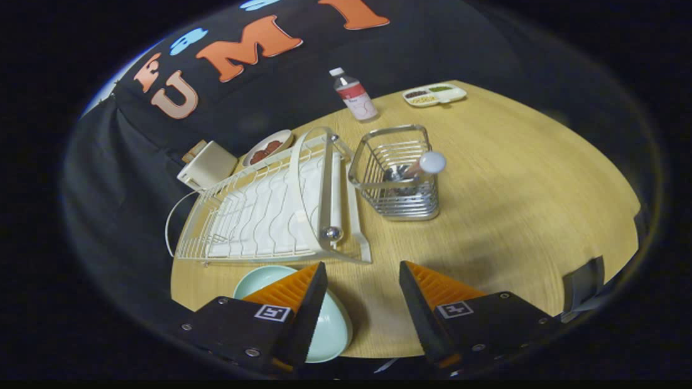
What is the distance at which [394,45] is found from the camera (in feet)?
1.530

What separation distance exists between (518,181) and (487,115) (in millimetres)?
180

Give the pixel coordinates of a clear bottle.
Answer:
(353, 94)

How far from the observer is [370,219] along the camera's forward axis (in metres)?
0.277

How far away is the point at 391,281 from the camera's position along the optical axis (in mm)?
207

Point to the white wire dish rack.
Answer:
[273, 213]

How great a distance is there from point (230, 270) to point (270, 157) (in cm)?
28.2

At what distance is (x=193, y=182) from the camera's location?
1.788 ft

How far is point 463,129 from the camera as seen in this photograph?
30.1cm

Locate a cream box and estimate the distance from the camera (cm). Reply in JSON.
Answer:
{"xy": [207, 164], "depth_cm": 57.0}

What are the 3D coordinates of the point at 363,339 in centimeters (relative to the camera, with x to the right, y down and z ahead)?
(1.8, 18.5, 17.4)

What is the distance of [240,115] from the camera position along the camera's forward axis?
2.185ft

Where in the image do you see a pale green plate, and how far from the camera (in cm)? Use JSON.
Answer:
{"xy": [329, 329], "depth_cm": 18.6}

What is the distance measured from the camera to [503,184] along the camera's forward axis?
0.695 ft

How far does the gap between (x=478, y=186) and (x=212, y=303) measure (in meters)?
0.297

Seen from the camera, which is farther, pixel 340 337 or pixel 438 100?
pixel 438 100

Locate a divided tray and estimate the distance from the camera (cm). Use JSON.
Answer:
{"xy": [434, 95], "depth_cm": 38.7}

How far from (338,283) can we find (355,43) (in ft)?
2.322

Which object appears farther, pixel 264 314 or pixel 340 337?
pixel 340 337

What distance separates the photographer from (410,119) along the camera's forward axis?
0.382 metres

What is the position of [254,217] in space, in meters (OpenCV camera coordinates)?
(-0.195, 0.055, 0.404)

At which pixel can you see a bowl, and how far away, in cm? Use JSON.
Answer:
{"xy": [267, 147], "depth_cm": 60.4}

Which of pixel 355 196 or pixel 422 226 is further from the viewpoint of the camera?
pixel 355 196
